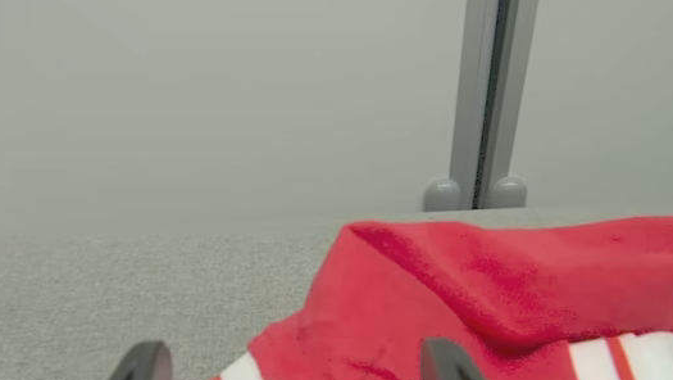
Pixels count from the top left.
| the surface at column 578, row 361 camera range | 16 cm |
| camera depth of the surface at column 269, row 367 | 11 cm |
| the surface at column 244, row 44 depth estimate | 63 cm |
